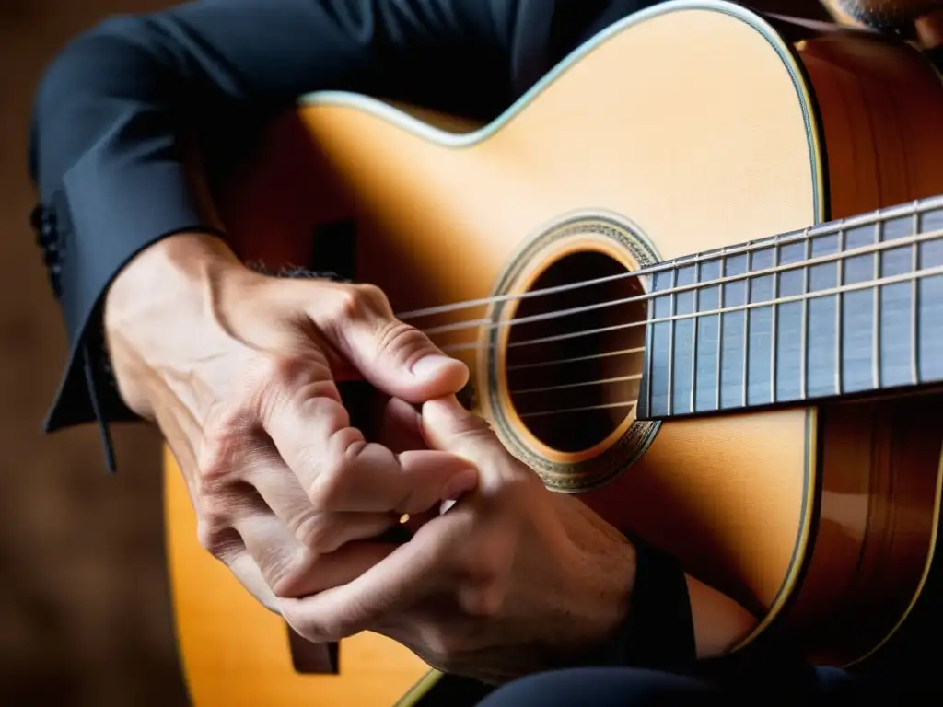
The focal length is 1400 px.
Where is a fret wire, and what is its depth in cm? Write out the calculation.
Pixel: (913, 301)
Endpoints: (913, 384), (915, 201)
Size in pixels = √((915 − 913)² + (384 − 201)²) = 183 px
Real size ≈ 5.7 cm
Depth = focal length × real size / size in pixels = 1400 × 5.7 / 183 = 43.6 cm
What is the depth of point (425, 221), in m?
0.65
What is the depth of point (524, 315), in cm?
59.0
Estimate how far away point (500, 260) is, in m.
0.61
